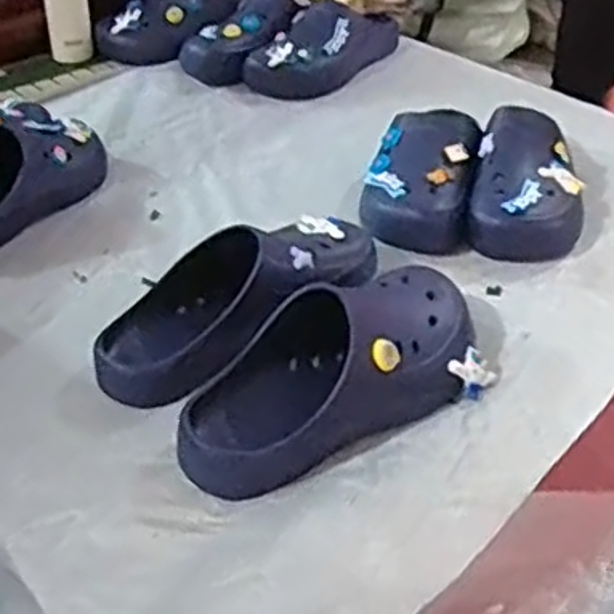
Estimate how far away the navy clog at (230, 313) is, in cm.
84.6
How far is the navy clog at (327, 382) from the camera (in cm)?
76.3
